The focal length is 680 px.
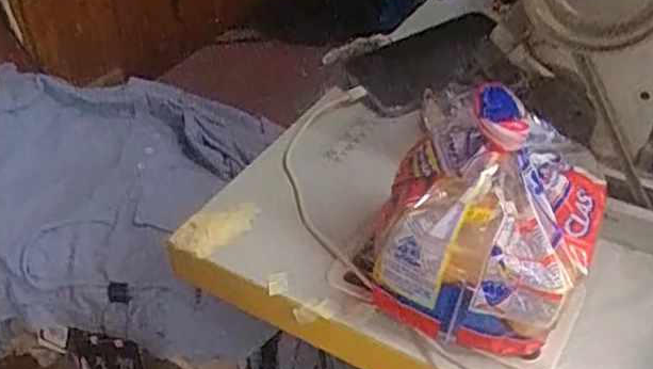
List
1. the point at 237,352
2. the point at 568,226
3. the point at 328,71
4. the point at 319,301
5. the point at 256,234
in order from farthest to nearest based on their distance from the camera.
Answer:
the point at 237,352 > the point at 328,71 > the point at 256,234 > the point at 319,301 > the point at 568,226

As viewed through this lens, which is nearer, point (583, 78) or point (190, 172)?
point (583, 78)

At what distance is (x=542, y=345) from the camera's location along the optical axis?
1.311 feet

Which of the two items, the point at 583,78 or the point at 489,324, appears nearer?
the point at 489,324

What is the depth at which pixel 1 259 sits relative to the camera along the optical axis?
2.482ft

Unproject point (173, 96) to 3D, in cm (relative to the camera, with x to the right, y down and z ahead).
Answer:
(-19.1, -10.9, 84.1)

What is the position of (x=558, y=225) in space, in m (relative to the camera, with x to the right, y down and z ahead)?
(0.126, 0.022, 0.374)

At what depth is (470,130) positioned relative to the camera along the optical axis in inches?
15.53

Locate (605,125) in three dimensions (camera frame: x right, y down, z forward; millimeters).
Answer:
(196, -42, 489)

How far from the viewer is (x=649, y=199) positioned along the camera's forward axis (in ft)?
1.684

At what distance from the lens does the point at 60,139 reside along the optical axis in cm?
79.9

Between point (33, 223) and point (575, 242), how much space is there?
23.96 inches

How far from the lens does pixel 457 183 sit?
39.1cm

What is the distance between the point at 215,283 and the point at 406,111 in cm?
22.4

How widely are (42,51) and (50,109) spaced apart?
0.645 ft

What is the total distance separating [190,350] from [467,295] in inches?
18.09

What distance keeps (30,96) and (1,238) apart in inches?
7.01

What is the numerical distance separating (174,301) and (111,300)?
0.072 metres

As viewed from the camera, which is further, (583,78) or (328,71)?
(328,71)

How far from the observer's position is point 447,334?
398mm

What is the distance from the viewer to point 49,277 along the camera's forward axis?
75.7 cm

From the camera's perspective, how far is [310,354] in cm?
91.6

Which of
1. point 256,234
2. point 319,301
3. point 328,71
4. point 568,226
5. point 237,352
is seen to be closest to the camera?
point 568,226
